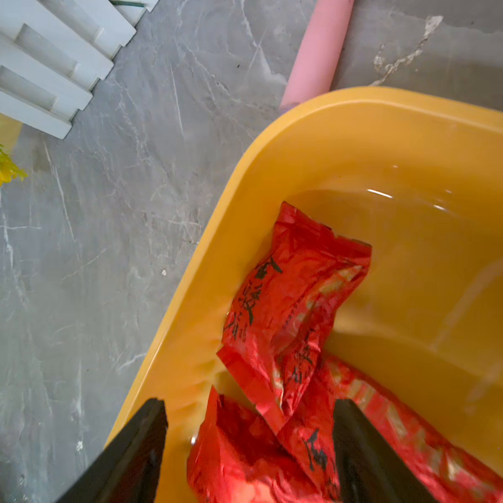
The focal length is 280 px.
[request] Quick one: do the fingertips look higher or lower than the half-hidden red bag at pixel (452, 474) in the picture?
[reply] higher
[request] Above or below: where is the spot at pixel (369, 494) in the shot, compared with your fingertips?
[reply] below
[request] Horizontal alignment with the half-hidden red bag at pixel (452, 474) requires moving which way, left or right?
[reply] right
